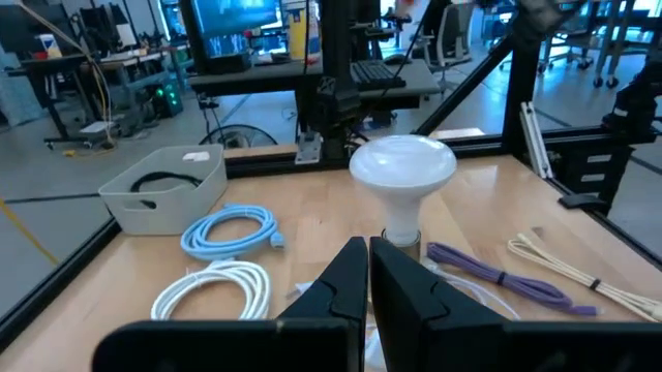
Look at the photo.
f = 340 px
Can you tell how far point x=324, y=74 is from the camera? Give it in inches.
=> Approximately 24.3 in
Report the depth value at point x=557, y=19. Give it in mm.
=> Approximately 513 mm
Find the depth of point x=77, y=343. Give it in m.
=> Approximately 0.358 m
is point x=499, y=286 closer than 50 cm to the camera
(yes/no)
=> Yes
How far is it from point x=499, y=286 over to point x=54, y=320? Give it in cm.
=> Approximately 51.7 cm
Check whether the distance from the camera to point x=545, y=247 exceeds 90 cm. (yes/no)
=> No
